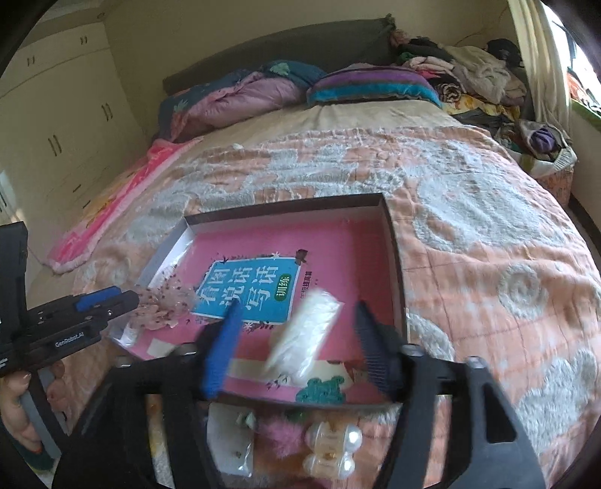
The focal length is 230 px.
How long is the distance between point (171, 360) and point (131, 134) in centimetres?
307.0

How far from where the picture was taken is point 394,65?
4.045 feet

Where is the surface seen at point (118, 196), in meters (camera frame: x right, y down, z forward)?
(-0.696, -0.193, 0.671)

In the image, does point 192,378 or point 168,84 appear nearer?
point 192,378

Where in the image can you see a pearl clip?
(331, 448)

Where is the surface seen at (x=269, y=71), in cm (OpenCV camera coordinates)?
(-15.7, -93.5, 96.8)

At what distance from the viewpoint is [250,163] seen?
20.34 inches

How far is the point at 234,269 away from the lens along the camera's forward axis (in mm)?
271

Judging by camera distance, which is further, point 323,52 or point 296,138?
point 323,52

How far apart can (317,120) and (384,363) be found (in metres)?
0.814

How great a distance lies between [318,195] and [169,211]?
32.7cm

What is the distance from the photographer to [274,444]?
108mm

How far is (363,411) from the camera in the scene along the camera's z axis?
0.434 feet

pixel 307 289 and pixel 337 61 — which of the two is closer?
pixel 307 289

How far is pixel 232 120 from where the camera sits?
3.565ft

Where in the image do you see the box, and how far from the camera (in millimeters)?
(394, 263), 190 millimeters

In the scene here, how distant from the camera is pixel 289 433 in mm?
112

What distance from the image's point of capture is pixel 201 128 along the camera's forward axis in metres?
1.104

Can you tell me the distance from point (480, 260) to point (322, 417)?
214 mm
